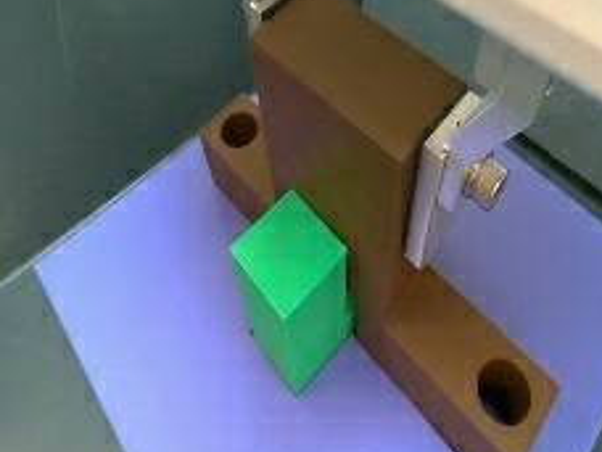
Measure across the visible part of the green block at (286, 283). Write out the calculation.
Actual span: about 6.3 cm
Edges: (243, 235), (342, 344)
Span in pixels = sqrt((342 - 243)^2 + (344 - 235)^2) = 147 px
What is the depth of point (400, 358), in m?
0.166
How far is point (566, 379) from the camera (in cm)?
18.2
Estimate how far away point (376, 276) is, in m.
0.146
